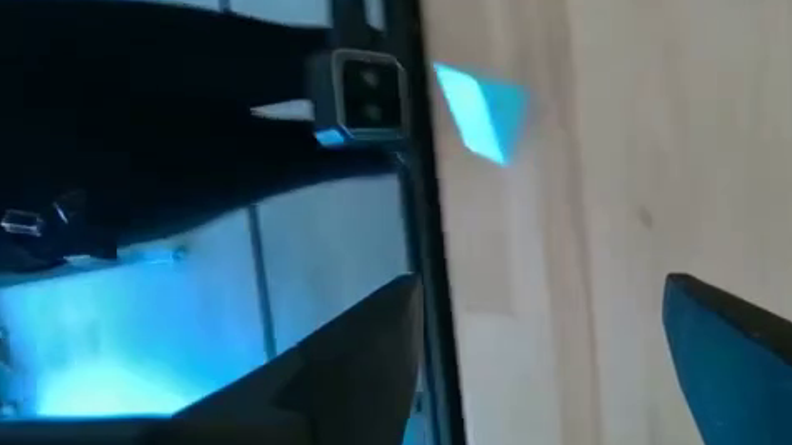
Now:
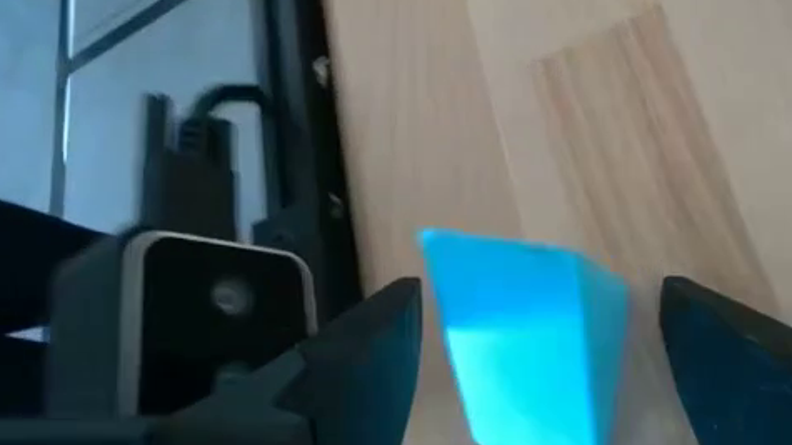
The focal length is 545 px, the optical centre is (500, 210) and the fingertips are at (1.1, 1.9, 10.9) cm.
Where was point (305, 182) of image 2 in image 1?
[400, 14]
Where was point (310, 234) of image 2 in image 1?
[402, 44]
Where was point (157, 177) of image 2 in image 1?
[338, 20]
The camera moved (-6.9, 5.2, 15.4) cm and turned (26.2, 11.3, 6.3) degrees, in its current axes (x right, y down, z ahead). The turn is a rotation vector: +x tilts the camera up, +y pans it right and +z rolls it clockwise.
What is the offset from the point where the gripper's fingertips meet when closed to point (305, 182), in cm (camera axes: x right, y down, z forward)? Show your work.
Match in image 1: (400, 14)
Lens distortion: small
Corrected for the turn = (400, 14) rotated by (-26.2, -11.3, -6.3) degrees = (282, 286)
Disparity in y = 286 - 182 = 104 px
Pixels from centre = 286 - 210 = 76 px
Depth = (focal length * move down - pixels from centre * move ahead) / disparity = (545 * 5.2 - 76 * 15.4) / 104 = (2834 - 1170.4) / 104 = 1663.6 / 104 = 16.0 cm
Right of the camera = (x - centre x) * depth / focal length = (305 - 500) * 16.0 / 545 = -5.7 cm
Down from the camera = (y - centre y) * depth / focal length = (182 - 210) * 16.0 / 545 = -0.8 cm
From the fingertips = (right, down, depth) - fingertips = (-5.7, -0.8, 16.0) - (1.1, 1.9, 10.9) = (-6.8, -2.7, 5.1) cm
Would the fingertips close on that exact spot? no
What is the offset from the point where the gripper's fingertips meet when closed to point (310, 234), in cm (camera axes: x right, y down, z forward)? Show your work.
Match in image 1: (402, 44)
Lens distortion: small
Corrected for the turn = (402, 44) rotated by (-26.2, -11.3, -6.3) degrees = (284, 315)
Disparity in y = 315 - 234 = 81 px
Pixels from centre = 315 - 210 = 105 px
Depth = (focal length * move down - pixels from centre * move ahead) / disparity = (545 * 5.2 - 105 * 15.4) / 81 = (2834 - 1617) / 81 = 1217 / 81 = 15.0 cm
Right of the camera = (x - centre x) * depth / focal length = (310 - 500) * 15.0 / 545 = -5.2 cm
Down from the camera = (y - centre y) * depth / focal length = (234 - 210) * 15.0 / 545 = 0.7 cm
From the fingertips = (right, down, depth) - fingertips = (-5.2, 0.7, 15.0) - (1.1, 1.9, 10.9) = (-6.3, -1.2, 4.1) cm
Would the fingertips close on that exact spot? no
